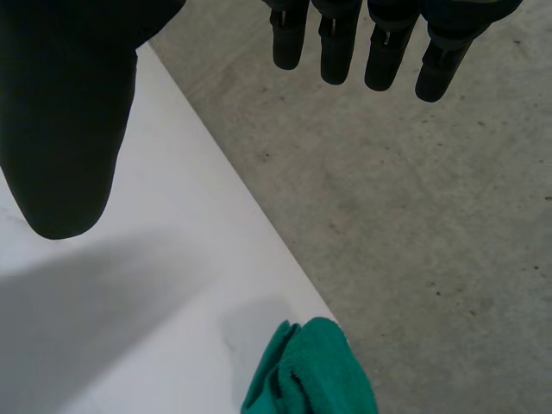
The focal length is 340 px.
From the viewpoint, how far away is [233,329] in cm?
38.3

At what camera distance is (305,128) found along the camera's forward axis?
697mm

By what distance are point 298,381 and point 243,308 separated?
128 millimetres

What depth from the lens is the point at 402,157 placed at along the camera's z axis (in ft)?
2.171

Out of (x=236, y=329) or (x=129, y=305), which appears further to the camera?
(x=236, y=329)

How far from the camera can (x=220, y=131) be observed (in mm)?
740

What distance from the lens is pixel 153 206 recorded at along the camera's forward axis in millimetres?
393

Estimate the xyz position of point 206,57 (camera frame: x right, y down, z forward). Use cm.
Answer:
(-14.2, -31.5, 72.5)

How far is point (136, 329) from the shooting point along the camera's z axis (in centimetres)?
27.3

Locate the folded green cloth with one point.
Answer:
[306, 375]

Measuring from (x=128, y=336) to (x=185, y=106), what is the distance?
1.801 ft

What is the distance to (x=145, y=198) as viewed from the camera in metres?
0.387

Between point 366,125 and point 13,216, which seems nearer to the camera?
point 13,216

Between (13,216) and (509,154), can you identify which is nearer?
(13,216)

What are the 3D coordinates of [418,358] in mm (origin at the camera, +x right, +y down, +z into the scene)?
(306, 324, 708)

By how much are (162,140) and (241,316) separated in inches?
11.21

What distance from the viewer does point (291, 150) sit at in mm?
710

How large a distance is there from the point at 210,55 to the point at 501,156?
2.000 ft
